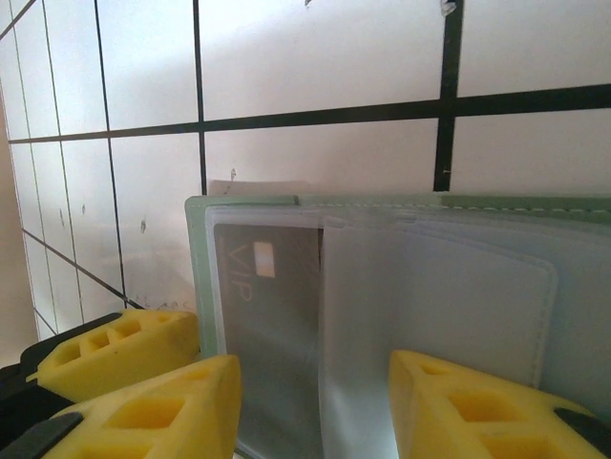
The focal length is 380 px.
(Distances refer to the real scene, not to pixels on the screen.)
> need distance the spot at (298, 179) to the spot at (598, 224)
Approx. 8 centimetres.
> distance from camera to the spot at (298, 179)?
Approx. 12 centimetres.
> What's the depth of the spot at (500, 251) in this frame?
Approx. 8 centimetres.
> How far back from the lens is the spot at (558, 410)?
Approx. 6 centimetres.
